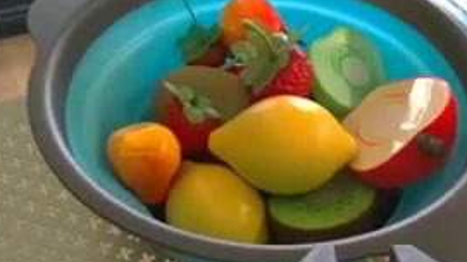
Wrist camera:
In order to be centred horizontally, the bowl at (109, 21) would have to be shifted to the right.
The side of the image the toy strawberry at (193, 118) must move toward to reach the bowl at (109, 21) is the left.
Along the image's vertical axis, the bowl at (109, 21) is displaced from the orange fruit at (143, 145) in this direction: up.
The direction the orange fruit at (143, 145) must move sideways to be horizontally centred in the image is right.
